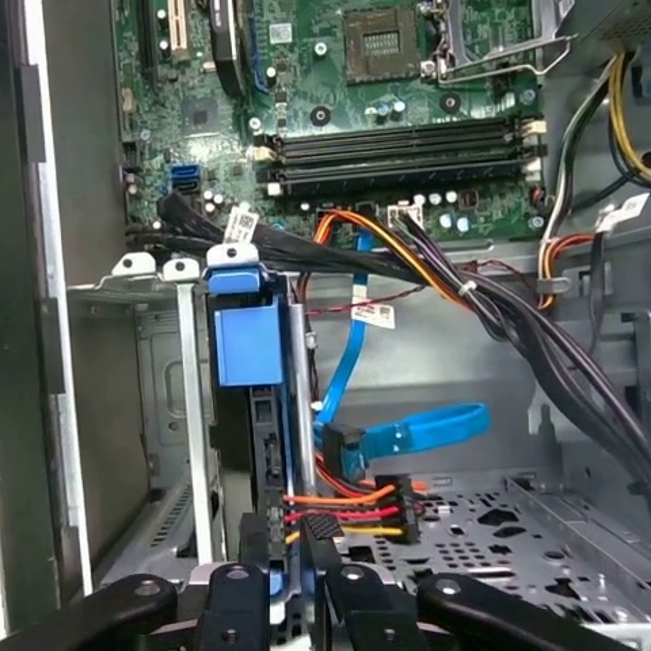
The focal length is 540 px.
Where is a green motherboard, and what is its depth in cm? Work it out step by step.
Pixel: (332, 94)
Opposite edges: (122, 120), (533, 120)
Span in the image = 533 − 122 = 411 px
Physical span ≈ 23.6 cm
Distance = focal length × physical span ÷ span in the image = 540 × 23.6 ÷ 411 = 31.0 cm
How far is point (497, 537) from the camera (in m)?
0.26
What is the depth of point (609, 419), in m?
0.21
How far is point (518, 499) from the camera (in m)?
0.29
